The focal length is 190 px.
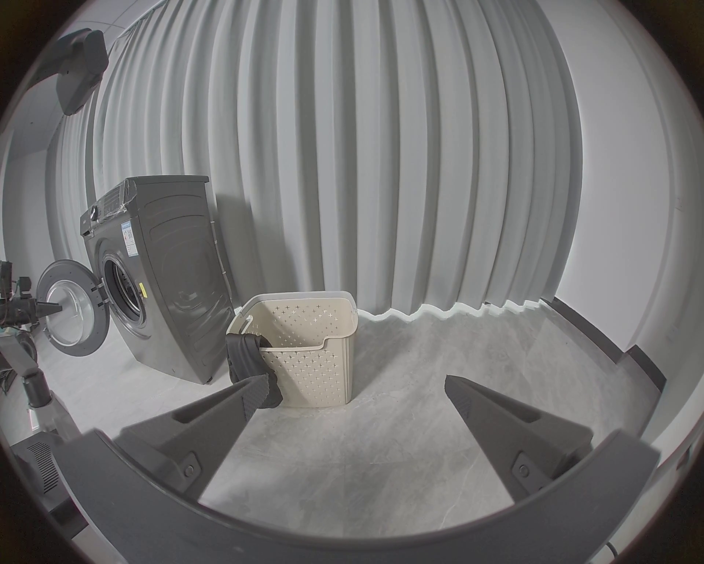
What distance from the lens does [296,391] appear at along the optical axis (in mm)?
562

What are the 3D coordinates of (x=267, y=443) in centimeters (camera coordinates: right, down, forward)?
(-27.9, 53.3, 47.6)

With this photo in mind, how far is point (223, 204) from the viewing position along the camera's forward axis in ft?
2.76

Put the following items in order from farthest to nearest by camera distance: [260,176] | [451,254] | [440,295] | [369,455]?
1. [440,295]
2. [451,254]
3. [260,176]
4. [369,455]

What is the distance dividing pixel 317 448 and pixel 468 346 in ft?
2.71

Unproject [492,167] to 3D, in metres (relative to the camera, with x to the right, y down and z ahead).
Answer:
(0.716, -0.583, 0.749)

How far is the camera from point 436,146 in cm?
75.4

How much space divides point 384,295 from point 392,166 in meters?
0.68

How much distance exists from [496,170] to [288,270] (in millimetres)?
1258

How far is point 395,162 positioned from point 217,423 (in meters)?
0.99

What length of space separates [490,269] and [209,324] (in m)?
1.49

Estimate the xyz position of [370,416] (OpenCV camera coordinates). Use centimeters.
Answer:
(6.2, 47.4, 58.0)

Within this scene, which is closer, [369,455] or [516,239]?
[369,455]

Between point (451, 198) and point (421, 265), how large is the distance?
0.38 meters

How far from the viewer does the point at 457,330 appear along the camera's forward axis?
38.67 inches

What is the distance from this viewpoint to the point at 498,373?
676 millimetres

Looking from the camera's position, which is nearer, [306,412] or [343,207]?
[306,412]

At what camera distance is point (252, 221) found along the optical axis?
2.878ft

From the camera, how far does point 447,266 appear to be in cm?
100.2

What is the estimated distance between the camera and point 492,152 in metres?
0.71

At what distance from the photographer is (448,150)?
2.500 feet

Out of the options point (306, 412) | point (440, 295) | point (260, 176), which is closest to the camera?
point (306, 412)

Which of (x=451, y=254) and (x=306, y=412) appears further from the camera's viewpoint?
(x=451, y=254)
